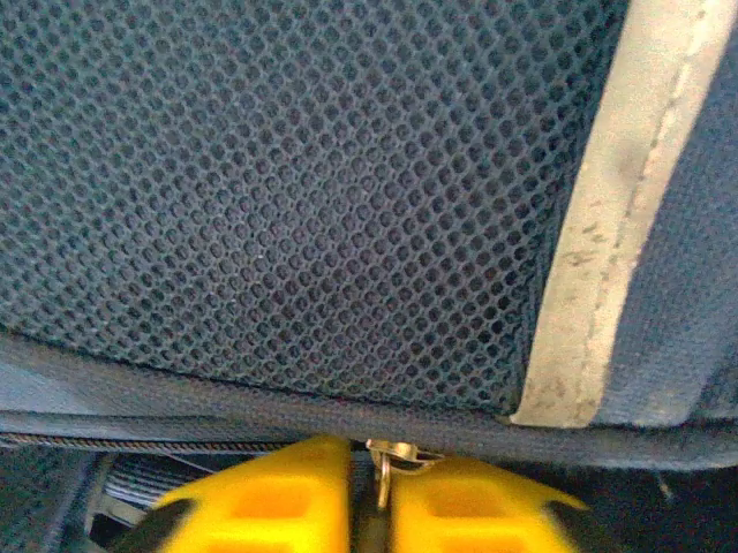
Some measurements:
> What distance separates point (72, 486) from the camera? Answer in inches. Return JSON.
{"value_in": 4.0}
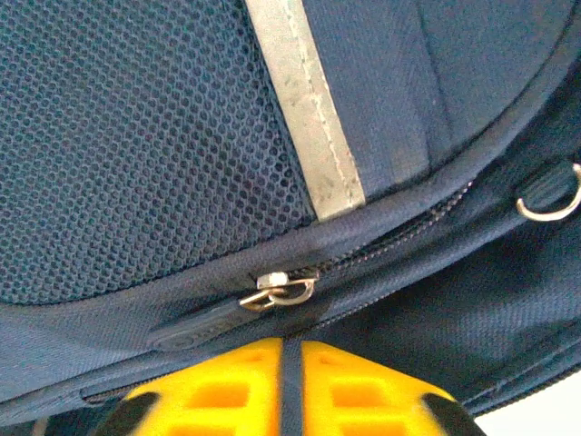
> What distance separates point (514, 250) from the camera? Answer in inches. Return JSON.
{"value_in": 3.5}
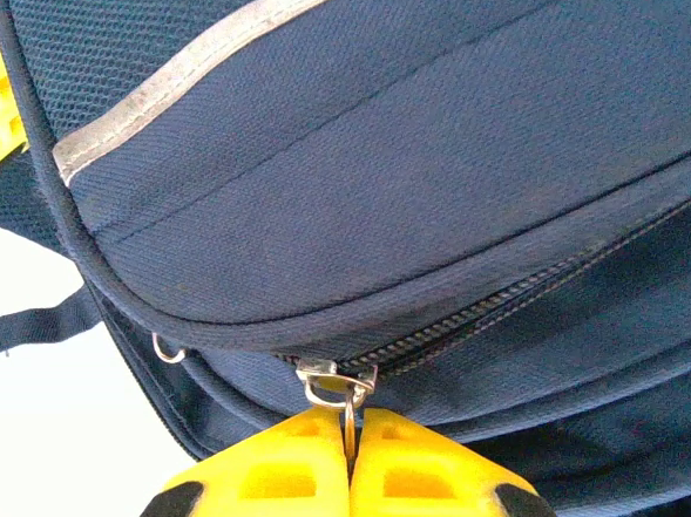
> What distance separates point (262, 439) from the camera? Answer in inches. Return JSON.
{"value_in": 3.0}
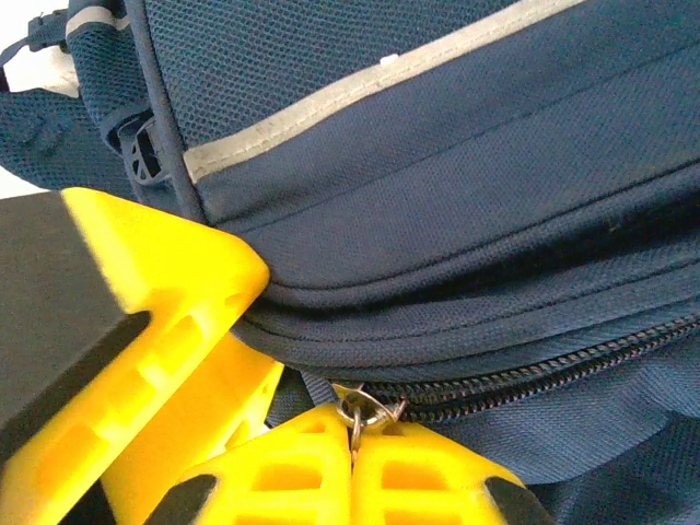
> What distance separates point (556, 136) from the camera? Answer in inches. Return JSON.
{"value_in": 3.4}
